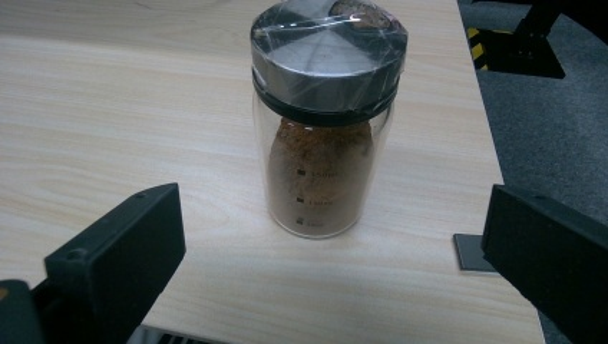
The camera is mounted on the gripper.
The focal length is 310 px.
The distance from the camera to the spice jar @ column 323, row 122 is 9.4 cm.
Seen from the camera, the point at column 554, row 189 lies at a depth of 88.1 cm.
The point at column 319, row 247 appears at a camera distance of 15.3 cm.
The camera is separated from the point at column 55, row 245 by 15.2 cm.
The point at column 36, row 149 appears at a camera distance of 19.1 cm.
The z-distance from the camera to the point at column 316, row 214 is 13.5 cm.
Along the camera's viewing axis, the point at column 499, row 217 is 8.5 cm out.
